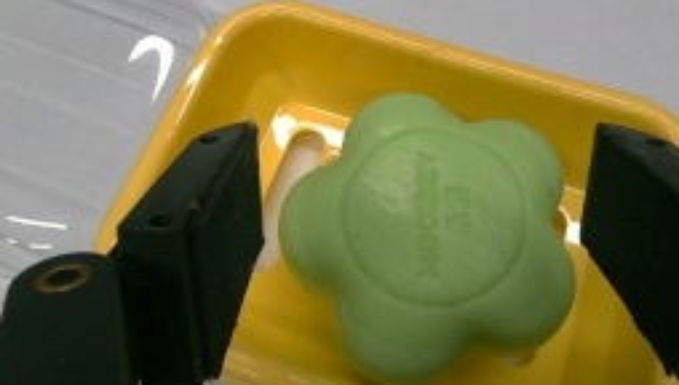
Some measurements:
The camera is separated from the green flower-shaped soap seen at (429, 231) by 0.118 metres.
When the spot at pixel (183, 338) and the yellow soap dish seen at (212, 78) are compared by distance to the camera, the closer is the spot at pixel (183, 338).
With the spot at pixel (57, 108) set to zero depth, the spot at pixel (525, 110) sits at -0.044 metres.
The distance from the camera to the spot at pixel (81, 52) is 0.196 metres.
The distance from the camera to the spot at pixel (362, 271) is 0.117 metres.
